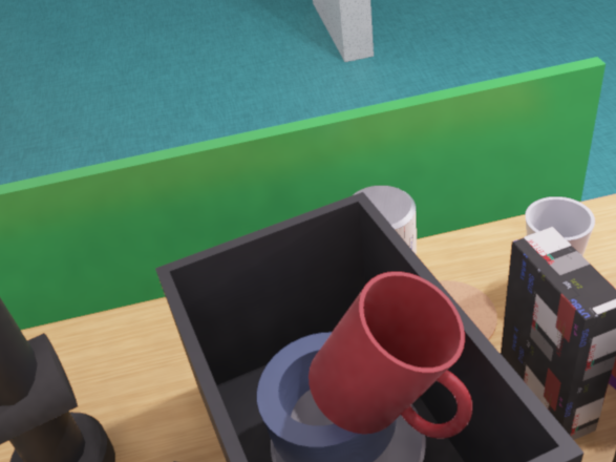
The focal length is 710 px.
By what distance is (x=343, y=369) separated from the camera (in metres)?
0.501

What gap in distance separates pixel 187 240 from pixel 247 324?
10.74 inches

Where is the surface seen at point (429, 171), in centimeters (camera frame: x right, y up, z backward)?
(16.0, 7.8, -93.2)

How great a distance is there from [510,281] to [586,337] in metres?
0.093

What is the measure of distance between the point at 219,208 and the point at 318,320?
0.249m

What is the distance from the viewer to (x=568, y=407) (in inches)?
23.15

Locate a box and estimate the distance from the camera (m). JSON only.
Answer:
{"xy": [561, 328], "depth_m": 0.551}

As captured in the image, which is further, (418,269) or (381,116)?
(381,116)

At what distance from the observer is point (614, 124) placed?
2143 mm

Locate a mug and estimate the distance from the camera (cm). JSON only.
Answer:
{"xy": [376, 377], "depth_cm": 48.1}

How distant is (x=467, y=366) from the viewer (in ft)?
1.765

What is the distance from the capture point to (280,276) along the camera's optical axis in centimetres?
65.9

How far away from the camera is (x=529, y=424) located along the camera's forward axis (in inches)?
18.59

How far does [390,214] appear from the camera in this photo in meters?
0.715

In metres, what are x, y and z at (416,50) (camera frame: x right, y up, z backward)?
(0.401, 0.668, -2.624)

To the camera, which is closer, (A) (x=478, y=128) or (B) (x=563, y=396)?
(B) (x=563, y=396)

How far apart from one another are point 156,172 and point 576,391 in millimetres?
521

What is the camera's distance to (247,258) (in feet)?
2.065

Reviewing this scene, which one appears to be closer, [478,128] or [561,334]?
[561,334]
